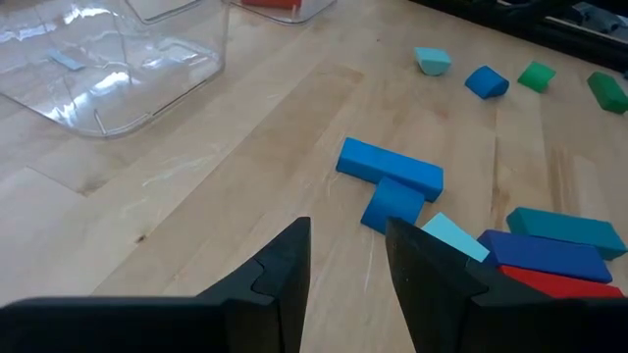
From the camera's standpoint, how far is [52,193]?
0.182 metres

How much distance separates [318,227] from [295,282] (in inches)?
4.76

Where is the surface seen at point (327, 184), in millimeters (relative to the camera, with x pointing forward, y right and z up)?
(222, 8, -3)

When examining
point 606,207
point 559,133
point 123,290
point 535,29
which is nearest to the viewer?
point 123,290

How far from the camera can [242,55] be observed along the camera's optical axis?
317mm

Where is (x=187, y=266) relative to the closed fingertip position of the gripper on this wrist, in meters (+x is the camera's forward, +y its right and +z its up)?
(0.058, -0.078, -0.027)

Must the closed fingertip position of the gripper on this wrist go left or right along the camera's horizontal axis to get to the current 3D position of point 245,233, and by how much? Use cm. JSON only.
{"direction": "left", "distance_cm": 5.1}

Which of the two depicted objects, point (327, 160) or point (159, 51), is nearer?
point (327, 160)

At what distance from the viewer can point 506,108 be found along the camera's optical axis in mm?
337

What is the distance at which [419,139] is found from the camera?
0.900 feet

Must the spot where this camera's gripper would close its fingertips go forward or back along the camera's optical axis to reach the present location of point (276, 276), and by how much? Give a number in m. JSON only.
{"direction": "back", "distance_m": 0.043}

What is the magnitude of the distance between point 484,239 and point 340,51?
25.4cm

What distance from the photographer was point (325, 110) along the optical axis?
0.280 metres

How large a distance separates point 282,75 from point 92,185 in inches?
7.33

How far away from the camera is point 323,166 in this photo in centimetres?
23.4

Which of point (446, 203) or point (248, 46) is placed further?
point (248, 46)

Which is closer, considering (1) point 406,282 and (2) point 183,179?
(1) point 406,282

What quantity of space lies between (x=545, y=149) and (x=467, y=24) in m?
0.288

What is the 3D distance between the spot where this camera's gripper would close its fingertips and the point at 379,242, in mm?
95

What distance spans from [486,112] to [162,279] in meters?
0.323

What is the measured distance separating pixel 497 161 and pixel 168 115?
0.273 m

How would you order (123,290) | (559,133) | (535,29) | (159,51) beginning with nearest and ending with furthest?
(123,290), (159,51), (559,133), (535,29)

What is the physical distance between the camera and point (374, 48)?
0.376 metres

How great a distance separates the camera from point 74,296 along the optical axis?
149 millimetres

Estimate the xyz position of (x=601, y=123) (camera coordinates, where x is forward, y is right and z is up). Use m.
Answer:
(0.350, 0.318, 0.064)

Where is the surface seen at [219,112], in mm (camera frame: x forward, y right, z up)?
(254, -78, 54)

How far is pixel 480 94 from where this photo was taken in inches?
13.44
